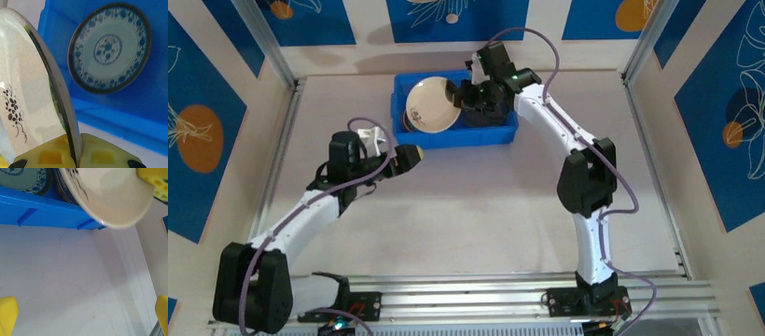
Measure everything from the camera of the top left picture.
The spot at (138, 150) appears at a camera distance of 10 inches.
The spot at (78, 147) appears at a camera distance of 3 inches.
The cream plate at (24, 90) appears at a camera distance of 6 inches.
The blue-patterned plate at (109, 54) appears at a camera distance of 11 inches.
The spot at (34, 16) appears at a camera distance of 17 inches.
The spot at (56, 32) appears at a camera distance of 11 inches.
